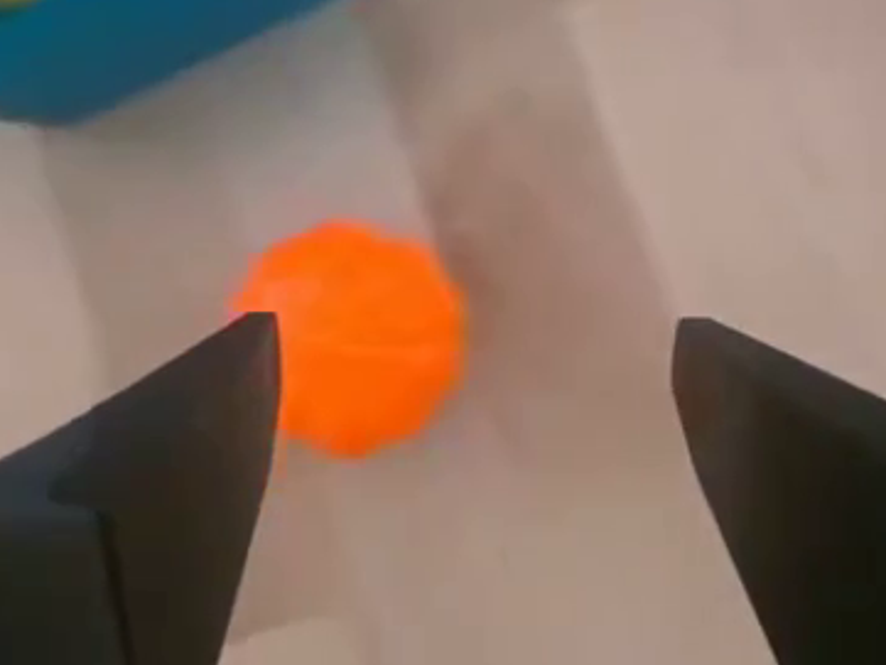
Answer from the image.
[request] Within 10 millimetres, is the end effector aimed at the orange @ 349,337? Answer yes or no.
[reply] no
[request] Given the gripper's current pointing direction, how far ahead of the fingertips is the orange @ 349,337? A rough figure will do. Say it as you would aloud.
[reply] fifty-three millimetres
